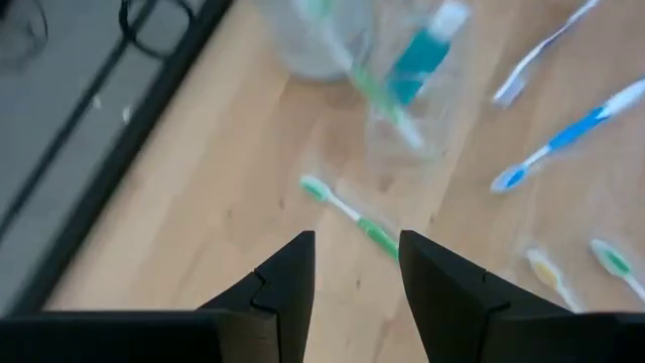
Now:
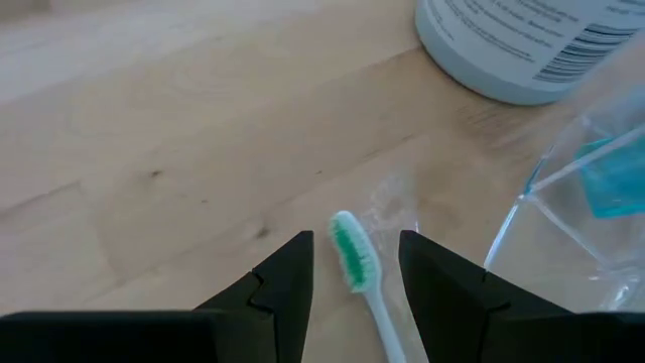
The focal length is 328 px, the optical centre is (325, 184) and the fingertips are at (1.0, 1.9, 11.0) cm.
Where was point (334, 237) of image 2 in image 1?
[305, 188]
